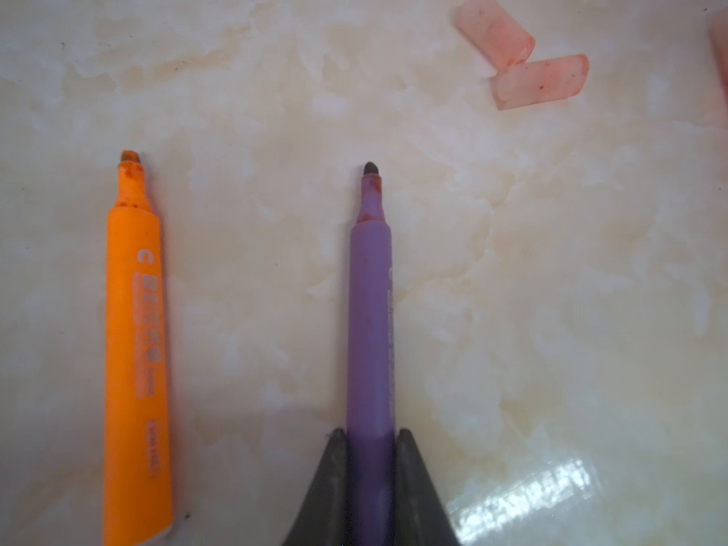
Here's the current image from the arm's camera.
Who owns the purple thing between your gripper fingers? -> I can't tell from the photo.
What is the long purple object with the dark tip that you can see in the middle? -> An uncapped marker pen.
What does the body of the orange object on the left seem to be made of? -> It seems to be made of plastic.
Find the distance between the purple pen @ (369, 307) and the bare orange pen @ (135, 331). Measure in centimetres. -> Just about 7.2 centimetres.
